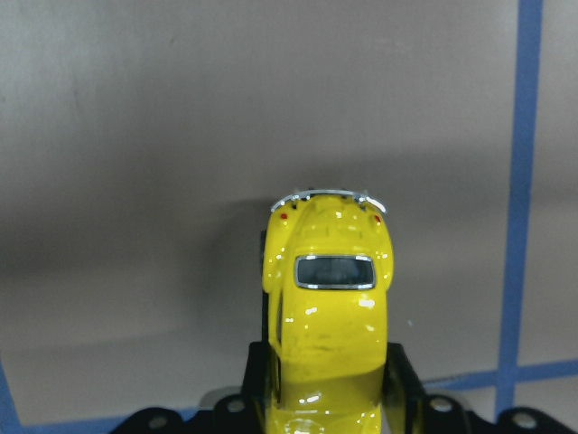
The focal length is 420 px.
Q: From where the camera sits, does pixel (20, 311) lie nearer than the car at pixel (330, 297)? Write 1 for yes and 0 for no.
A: 0
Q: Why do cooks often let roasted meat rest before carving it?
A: Resting helps the meat hold on to its juices when it is sliced.
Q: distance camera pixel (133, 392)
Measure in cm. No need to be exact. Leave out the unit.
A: 20
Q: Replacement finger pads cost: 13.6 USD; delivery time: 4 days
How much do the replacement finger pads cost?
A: 13.6 USD
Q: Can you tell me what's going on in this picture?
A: A yellow toy car sits between the black fingers of a gripper, above a greyish surface marked with blue lines.
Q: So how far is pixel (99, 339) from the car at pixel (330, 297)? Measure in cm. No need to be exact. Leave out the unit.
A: 12
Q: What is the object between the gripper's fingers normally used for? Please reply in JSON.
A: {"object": "toy car", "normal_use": "playing with or displaying as a collectible"}
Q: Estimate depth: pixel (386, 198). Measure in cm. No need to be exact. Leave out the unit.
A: 18
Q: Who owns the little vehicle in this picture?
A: Can't tell from the photo.
